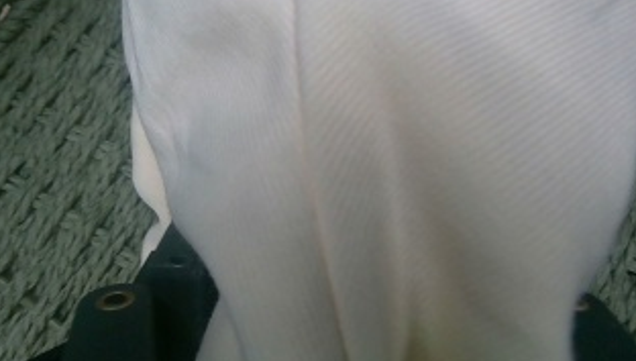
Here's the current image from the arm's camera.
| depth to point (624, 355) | 6.5 cm. |
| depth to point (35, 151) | 13.1 cm. |
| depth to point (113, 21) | 14.3 cm. |
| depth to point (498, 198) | 5.6 cm. |
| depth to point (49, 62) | 13.8 cm. |
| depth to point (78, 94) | 13.6 cm. |
